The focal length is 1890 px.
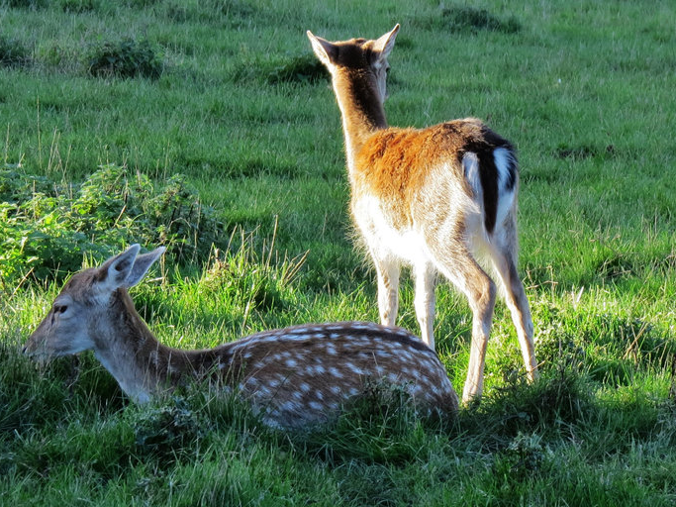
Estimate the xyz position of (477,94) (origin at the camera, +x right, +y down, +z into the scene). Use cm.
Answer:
(181, -206, 2441)

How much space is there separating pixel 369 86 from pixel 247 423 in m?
6.91

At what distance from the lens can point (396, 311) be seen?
1301cm

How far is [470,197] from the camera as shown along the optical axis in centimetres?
1146

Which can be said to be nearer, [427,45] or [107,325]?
[107,325]

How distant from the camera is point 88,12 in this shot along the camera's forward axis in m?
28.9

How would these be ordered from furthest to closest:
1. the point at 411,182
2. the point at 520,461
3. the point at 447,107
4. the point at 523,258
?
the point at 447,107 > the point at 523,258 > the point at 411,182 > the point at 520,461

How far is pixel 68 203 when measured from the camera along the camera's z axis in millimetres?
14718

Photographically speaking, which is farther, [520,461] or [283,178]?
[283,178]

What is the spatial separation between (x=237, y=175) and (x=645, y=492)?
11182 millimetres

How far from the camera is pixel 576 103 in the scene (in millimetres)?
24494

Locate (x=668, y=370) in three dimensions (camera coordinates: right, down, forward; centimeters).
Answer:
(201, 71, 1144)

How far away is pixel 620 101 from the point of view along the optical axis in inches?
979

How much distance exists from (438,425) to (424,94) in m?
14.9

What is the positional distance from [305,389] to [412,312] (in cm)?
461

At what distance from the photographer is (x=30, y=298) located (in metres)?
11.9

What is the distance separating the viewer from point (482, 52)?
1150 inches

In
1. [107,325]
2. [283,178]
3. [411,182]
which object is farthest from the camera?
[283,178]

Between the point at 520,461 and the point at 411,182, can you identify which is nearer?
the point at 520,461

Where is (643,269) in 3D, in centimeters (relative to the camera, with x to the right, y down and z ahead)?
(244, 13, 1506)

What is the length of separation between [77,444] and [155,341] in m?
1.99

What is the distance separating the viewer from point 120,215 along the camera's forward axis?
1397 cm

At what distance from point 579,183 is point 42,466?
11.8m
